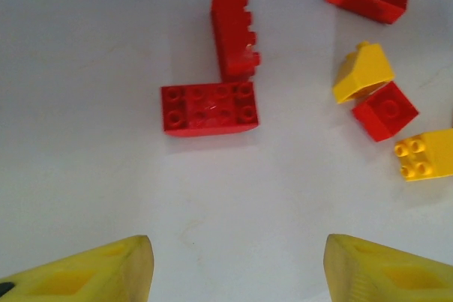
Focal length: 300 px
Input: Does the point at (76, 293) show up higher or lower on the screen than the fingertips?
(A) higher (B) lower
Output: B
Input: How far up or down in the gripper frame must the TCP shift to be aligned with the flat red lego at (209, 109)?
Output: 0.3 inches up
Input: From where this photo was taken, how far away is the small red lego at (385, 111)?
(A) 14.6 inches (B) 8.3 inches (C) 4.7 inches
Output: B
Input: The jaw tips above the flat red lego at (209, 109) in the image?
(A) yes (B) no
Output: B
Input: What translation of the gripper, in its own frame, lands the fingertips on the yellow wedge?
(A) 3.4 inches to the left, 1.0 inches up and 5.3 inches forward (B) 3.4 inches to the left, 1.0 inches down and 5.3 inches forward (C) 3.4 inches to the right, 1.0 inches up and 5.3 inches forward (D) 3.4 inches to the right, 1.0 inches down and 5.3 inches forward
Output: C
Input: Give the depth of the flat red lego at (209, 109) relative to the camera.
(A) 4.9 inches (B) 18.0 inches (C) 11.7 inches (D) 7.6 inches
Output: D
